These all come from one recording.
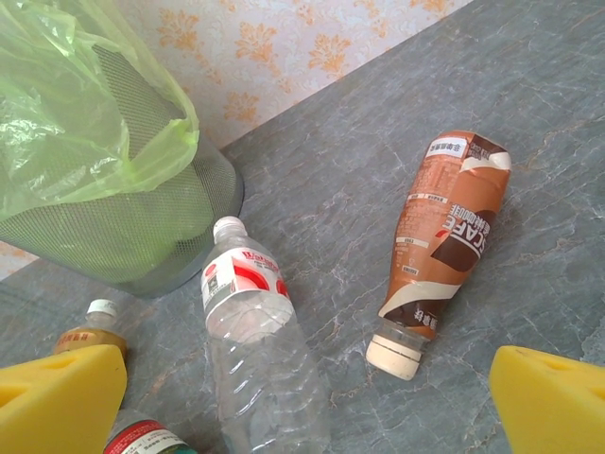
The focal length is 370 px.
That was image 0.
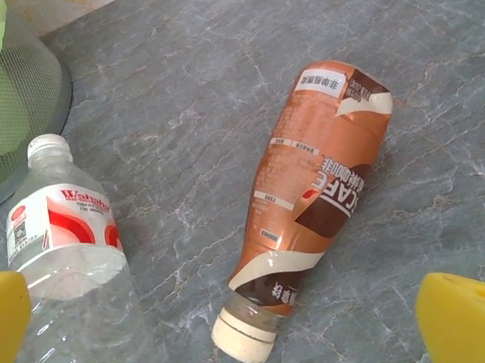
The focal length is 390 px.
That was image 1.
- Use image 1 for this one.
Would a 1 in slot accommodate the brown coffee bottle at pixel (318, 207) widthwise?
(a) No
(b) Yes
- a
